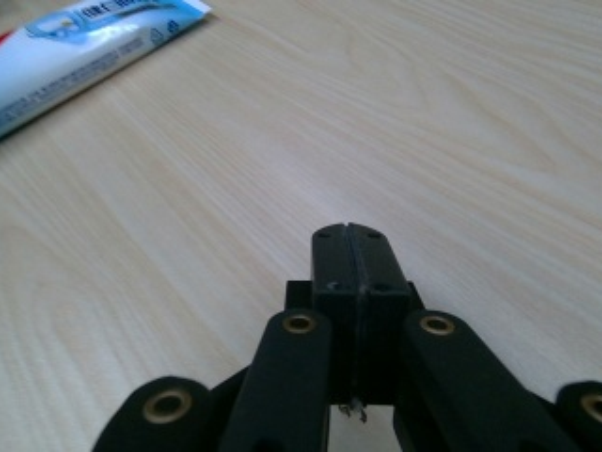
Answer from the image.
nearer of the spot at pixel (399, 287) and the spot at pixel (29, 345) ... spot at pixel (399, 287)
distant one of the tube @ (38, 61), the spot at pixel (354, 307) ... tube @ (38, 61)
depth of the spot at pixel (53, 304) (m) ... 0.149
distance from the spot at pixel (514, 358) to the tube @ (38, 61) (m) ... 0.234
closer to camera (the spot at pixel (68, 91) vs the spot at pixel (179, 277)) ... spot at pixel (179, 277)
